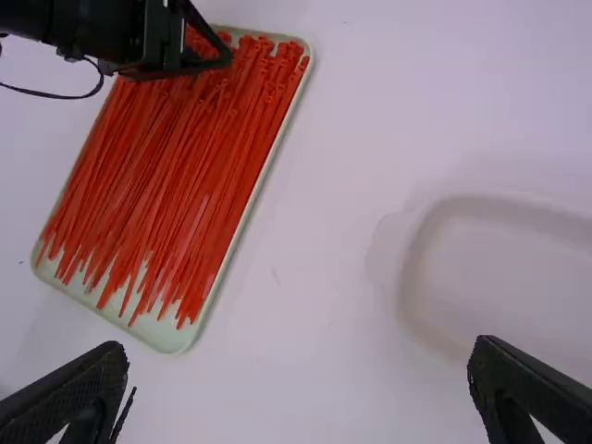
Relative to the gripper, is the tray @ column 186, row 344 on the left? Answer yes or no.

yes

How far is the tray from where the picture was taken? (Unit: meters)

Maybe 0.369 m.

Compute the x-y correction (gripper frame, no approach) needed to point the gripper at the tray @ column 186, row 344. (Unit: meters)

Move 0.115 m left and 0.197 m down.

